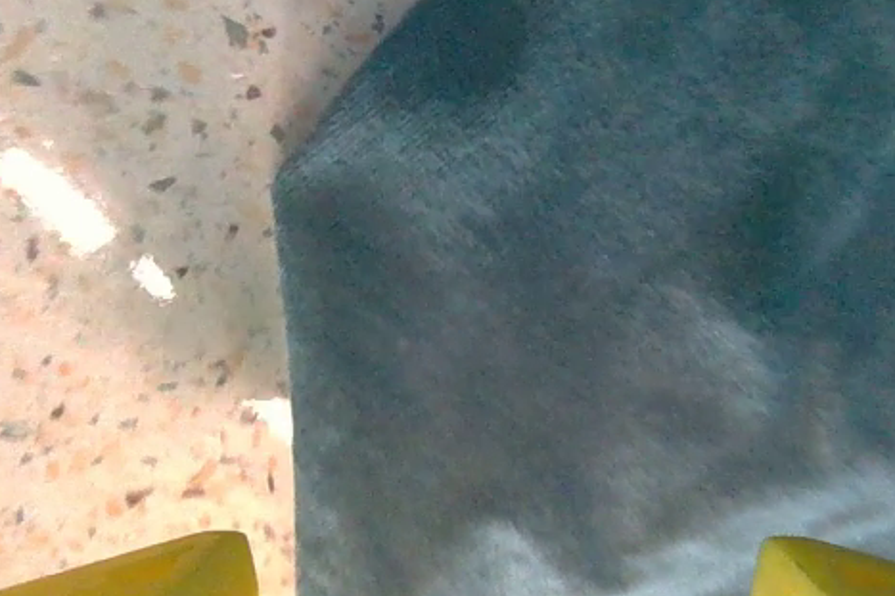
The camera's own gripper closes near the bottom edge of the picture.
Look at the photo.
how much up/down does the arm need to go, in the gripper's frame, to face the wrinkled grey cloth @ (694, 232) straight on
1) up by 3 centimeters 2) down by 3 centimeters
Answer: 1
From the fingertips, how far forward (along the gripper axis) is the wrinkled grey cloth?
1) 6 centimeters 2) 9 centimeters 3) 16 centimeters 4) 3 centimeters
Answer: 4
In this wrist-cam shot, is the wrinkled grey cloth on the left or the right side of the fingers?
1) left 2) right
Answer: 2
